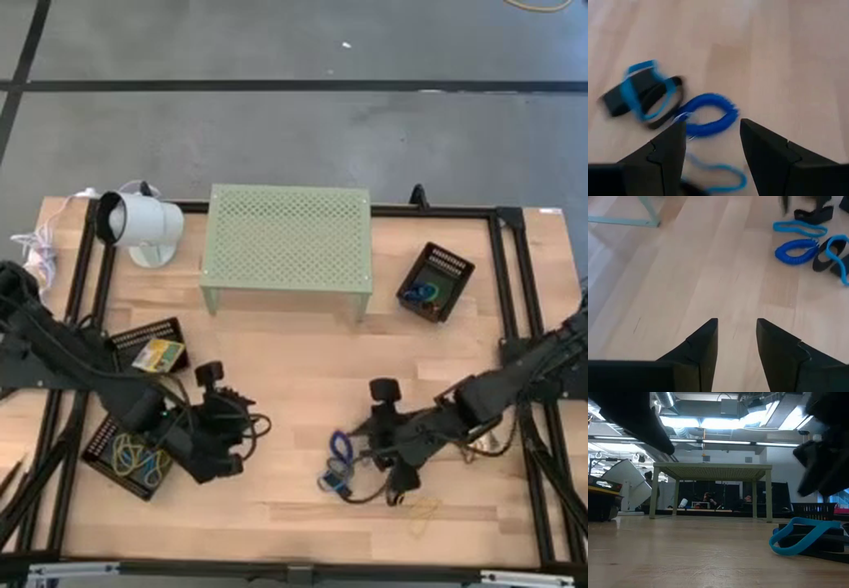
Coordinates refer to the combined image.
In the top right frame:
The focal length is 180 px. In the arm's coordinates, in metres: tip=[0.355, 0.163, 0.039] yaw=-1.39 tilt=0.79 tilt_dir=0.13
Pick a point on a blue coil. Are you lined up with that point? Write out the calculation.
Blue coil: pixel (709, 112)
Where the gripper would land if lowered vertically: (708, 142)
Offset right in the image: about 0.001 m
Offset up in the image: about 0.027 m
Image right, in the arm's axes = (cos(yaw), sin(yaw)) = (cos(-1.39), sin(-1.39)) = (0.180, -0.984)
Image up, in the arm's axes = (-sin(yaw), cos(yaw)) = (0.984, 0.180)
Move = offset right * image right + offset up * image up = 0.001 * (0.180, -0.984) + 0.027 * (0.984, 0.180) = (0.027, 0.004) m
New position = tip + move = (0.355, 0.163) + (0.027, 0.004) = (0.382, 0.167) m
Distance to move = sqrt(0.027^2 + 0.004^2) = 0.027 m
Lined up (within 0.02 m)? 0.027 >= 0.02, so no
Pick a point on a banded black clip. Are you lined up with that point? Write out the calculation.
Banded black clip: pixel (637, 97)
Where the gripper would land if lowered vertically: (708, 142)
Offset right in the image: about -0.062 m
Offset up in the image: about 0.033 m
Image right, in the arm's axes = (cos(yaw), sin(yaw)) = (cos(-1.39), sin(-1.39)) = (0.180, -0.984)
Image up, in the arm's axes = (-sin(yaw), cos(yaw)) = (0.984, 0.180)
Move = offset right * image right + offset up * image up = -0.062 * (0.180, -0.984) + 0.033 * (0.984, 0.180) = (0.021, 0.067) m
New position = tip + move = (0.355, 0.163) + (0.021, 0.067) = (0.376, 0.230) m
Distance to move = sqrt(0.021^2 + 0.067^2) = 0.070 m
Lined up (within 0.02 m)? 0.070 >= 0.02, so no
